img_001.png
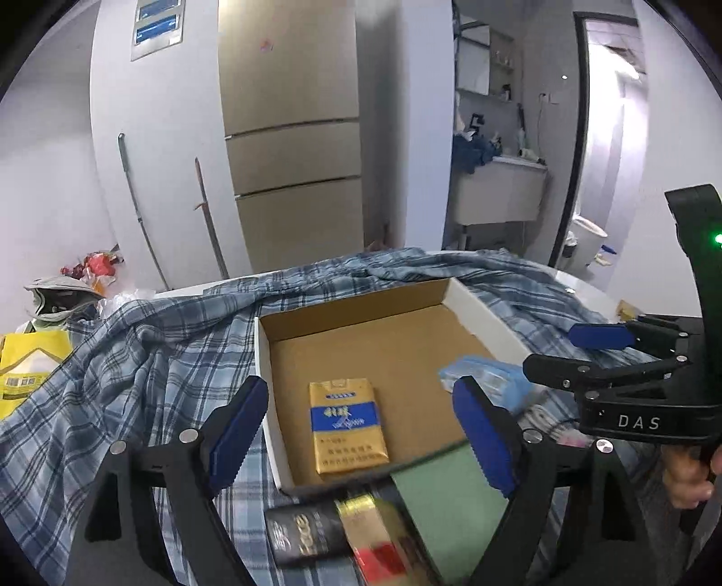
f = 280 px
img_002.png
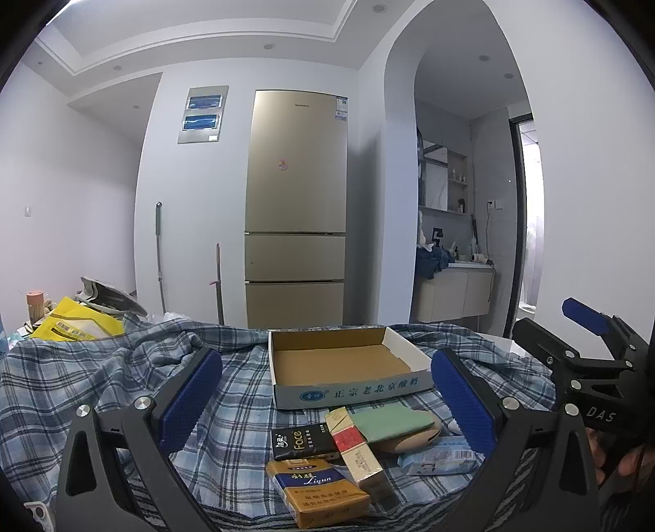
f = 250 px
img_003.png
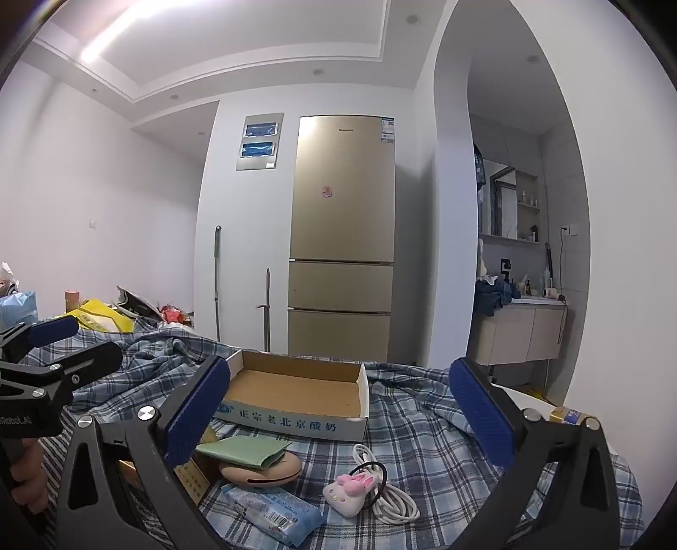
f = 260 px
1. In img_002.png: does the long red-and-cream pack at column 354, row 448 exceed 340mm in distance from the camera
nope
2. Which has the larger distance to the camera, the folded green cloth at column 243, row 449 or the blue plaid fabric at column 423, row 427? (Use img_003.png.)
The blue plaid fabric sits farther back.
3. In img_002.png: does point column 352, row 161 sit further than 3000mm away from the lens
nope
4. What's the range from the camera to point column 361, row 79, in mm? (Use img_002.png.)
Close to 1606mm.
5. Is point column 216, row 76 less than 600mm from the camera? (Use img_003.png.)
nope
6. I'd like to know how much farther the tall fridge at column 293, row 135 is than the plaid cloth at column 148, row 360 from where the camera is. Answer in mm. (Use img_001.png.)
I'd say 637mm.
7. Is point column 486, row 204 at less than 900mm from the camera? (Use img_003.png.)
nope
